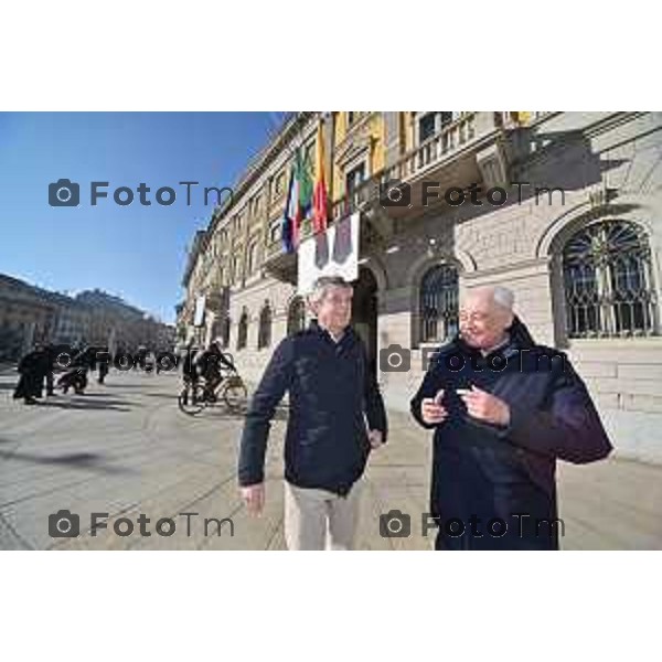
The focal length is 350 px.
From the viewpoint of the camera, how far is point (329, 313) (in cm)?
176

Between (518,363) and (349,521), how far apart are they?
3.74ft

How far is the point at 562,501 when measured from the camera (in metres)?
3.05

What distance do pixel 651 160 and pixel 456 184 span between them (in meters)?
2.78

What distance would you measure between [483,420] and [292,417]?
2.93ft

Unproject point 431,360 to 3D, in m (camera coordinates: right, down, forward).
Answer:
(0.56, 0.16, 1.96)

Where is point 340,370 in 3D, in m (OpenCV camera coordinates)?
(0.05, 0.19, 1.73)

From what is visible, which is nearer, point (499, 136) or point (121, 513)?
point (121, 513)

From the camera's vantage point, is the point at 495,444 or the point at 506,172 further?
the point at 506,172

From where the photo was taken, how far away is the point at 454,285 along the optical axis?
22.4 ft

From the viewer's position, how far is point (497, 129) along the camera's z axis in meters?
5.62

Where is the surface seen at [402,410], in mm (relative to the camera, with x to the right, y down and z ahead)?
(1439, 1618, 7164)

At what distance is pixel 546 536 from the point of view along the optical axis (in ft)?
5.40

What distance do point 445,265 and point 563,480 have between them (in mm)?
4436

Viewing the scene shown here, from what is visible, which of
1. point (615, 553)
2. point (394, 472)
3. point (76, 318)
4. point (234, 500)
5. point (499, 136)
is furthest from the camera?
point (76, 318)

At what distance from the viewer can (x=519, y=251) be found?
5695 mm

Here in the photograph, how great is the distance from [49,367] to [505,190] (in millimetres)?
10089

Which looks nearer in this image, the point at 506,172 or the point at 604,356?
the point at 604,356

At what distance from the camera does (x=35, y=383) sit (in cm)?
762

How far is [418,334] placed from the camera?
7.35 metres

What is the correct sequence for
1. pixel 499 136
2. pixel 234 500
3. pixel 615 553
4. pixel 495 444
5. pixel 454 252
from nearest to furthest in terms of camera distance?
pixel 495 444 < pixel 615 553 < pixel 234 500 < pixel 499 136 < pixel 454 252

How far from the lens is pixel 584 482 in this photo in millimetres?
3514

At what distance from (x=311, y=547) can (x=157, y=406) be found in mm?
6951
